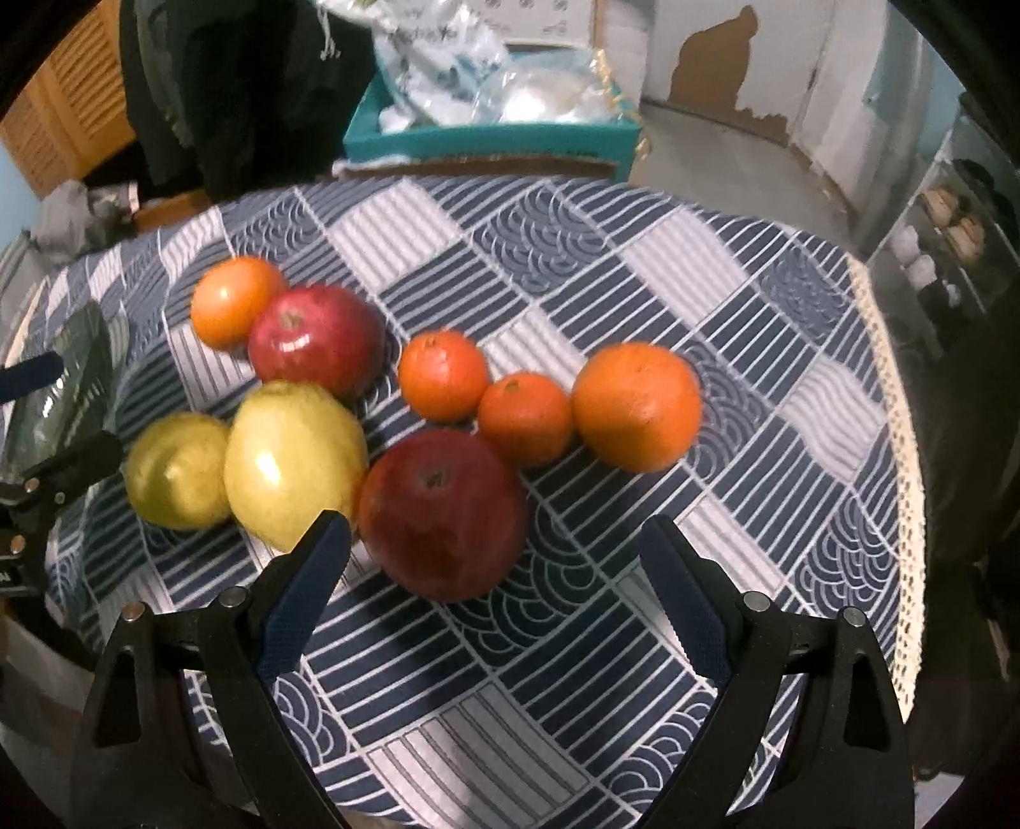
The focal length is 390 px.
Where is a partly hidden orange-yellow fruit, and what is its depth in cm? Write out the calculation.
Pixel: (440, 372)
Edge pixels: (399, 385), (487, 368)
Span in the image = √((487 − 399)² + (385 − 368)²) = 90 px
Real span ≈ 4.3 cm
Distance = focal length × real span / span in the image = 390 × 4.3 / 90 = 18.6 cm
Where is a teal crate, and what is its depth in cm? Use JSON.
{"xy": [607, 142], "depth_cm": 35.9}
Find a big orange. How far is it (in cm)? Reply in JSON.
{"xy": [235, 292], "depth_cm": 17.7}
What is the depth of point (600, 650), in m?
0.155
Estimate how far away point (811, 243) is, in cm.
22.2
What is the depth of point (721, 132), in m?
1.015
